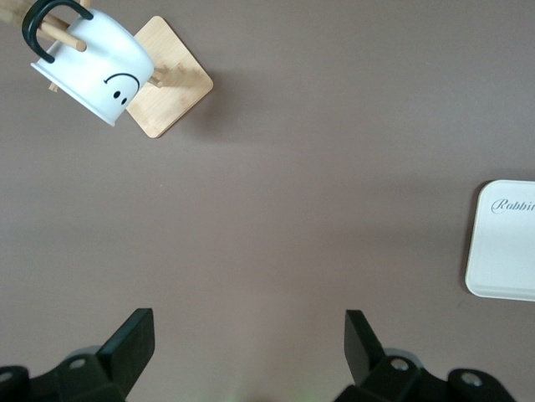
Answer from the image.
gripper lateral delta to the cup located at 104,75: 16 cm to the left
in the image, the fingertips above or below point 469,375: above
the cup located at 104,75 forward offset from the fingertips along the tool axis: 18 cm
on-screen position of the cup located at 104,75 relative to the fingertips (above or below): above
